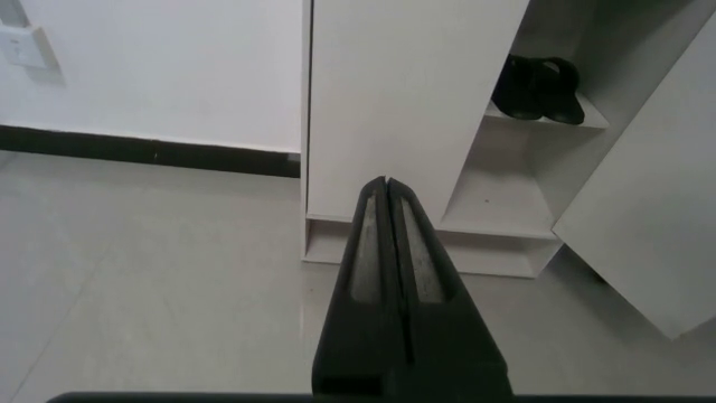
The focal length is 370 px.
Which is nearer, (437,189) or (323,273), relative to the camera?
(437,189)

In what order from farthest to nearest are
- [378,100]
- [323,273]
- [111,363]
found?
[323,273]
[111,363]
[378,100]

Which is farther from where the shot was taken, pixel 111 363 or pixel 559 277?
pixel 559 277

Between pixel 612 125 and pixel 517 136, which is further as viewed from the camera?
pixel 517 136

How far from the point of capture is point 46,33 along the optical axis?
503mm

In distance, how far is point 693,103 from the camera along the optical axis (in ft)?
1.090

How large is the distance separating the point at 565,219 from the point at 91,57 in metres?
0.693

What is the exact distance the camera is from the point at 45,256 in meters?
0.506

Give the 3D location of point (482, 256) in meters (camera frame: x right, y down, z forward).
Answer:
(0.195, 0.079, 0.568)

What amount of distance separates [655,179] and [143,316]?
1.977 ft

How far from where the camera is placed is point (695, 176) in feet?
1.120

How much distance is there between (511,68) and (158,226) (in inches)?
21.52

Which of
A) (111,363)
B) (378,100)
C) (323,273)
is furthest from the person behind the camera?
(323,273)

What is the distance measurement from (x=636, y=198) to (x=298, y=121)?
1.505 ft

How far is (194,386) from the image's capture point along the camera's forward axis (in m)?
0.421

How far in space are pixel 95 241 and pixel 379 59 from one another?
48.4 cm

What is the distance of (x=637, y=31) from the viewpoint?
39.9 cm

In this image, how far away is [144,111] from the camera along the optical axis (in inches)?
22.87

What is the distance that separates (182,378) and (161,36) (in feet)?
1.456

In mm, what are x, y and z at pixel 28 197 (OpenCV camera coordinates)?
(-515, -12, 574)

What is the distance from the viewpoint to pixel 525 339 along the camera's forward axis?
49.9 cm

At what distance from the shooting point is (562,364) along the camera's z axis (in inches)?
18.88

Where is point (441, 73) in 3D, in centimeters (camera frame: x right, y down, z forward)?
(7.6, -11.9, 33.2)
